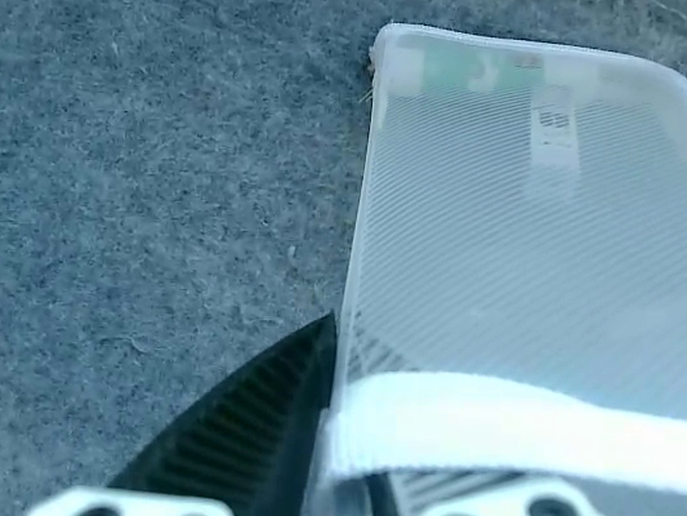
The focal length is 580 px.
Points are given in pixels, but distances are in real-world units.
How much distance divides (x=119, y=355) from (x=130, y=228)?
2.24 inches

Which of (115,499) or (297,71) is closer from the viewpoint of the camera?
(115,499)

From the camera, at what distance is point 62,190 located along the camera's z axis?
263 millimetres

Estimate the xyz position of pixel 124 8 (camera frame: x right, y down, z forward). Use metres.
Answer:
(-0.096, -0.109, 0.255)

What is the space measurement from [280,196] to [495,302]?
0.103 metres

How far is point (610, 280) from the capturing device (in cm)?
23.5

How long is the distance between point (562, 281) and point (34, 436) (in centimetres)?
23.7

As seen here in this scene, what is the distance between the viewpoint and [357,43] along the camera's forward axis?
26.0 cm

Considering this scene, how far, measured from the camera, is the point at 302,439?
0.334 feet

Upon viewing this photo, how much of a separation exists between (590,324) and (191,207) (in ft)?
0.577

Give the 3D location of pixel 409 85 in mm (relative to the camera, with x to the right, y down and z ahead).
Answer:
(29, -75, 253)

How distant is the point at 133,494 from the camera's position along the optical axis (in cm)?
7.9

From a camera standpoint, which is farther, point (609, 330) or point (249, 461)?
point (609, 330)

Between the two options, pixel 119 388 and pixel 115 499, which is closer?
pixel 115 499

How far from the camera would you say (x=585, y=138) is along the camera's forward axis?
0.247 metres

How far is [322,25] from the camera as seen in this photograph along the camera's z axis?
0.258 m

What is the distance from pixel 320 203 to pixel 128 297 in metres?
0.096

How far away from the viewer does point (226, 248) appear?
0.260 metres

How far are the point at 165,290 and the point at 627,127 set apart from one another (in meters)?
0.215

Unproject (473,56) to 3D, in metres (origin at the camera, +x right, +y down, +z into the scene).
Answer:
(0.056, -0.087, 0.250)

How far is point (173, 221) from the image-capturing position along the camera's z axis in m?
0.260
